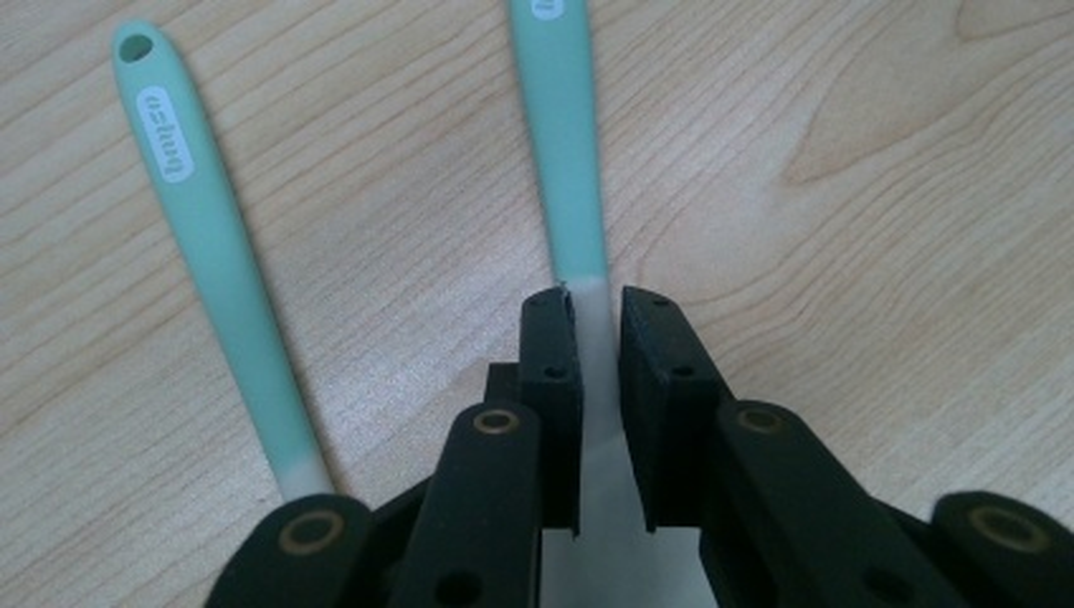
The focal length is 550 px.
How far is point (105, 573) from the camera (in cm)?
10.7
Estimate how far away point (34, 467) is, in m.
0.11
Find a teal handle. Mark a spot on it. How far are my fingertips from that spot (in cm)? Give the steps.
Where the fingertips would meet: pixel (584, 340), depth: about 11.4 cm
Teal handle: pixel (158, 95), depth: about 12.0 cm
Forward = object depth - fingertip depth = 12.0 - 11.4 = 0.6 cm
Right of the fingertips: about -9.3 cm
Down from the fingertips: about -5.3 cm
Total distance = sqrt(forward^2 + right^2 + down^2) = sqrt(0.6^2 + (-9.3)^2 + (-5.3)^2) = 10.7 cm
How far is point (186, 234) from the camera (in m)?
0.11
